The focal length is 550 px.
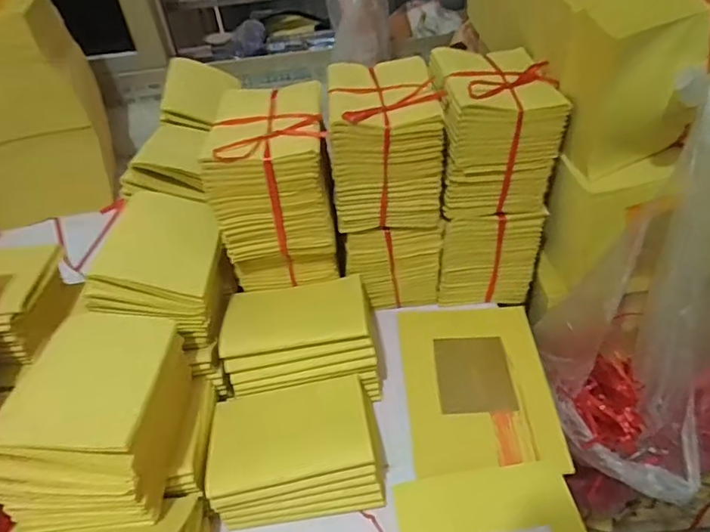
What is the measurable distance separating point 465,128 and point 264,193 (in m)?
0.223

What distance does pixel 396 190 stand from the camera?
61.2 centimetres

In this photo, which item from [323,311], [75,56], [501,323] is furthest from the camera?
[75,56]

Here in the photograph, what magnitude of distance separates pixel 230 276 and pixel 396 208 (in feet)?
0.720

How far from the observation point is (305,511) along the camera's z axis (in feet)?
1.706

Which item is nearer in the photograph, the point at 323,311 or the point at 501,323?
the point at 323,311

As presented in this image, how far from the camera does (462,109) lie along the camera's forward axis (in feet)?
1.871

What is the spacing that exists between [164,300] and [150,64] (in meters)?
0.711

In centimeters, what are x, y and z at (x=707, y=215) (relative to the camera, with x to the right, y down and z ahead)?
(36.4, -5.2, 56.7)

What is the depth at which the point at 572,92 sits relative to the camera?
577 millimetres

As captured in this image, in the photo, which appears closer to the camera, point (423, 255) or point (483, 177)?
point (483, 177)

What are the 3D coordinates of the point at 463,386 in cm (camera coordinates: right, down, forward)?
(12.6, 14.1, 64.1)

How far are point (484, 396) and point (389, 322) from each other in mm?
156

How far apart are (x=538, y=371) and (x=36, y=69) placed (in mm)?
801

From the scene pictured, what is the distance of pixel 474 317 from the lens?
0.717m

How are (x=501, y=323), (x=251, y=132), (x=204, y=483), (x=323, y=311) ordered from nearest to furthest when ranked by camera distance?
(x=204, y=483)
(x=251, y=132)
(x=323, y=311)
(x=501, y=323)

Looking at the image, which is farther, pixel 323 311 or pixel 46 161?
pixel 46 161

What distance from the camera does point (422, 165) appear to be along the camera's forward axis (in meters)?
0.590

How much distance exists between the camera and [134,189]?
0.693 m

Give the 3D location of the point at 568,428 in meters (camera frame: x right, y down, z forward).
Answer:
(0.236, 0.179, 0.605)

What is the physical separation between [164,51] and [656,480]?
1076 millimetres

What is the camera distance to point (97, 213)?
96.6cm

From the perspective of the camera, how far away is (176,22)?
227.7 centimetres
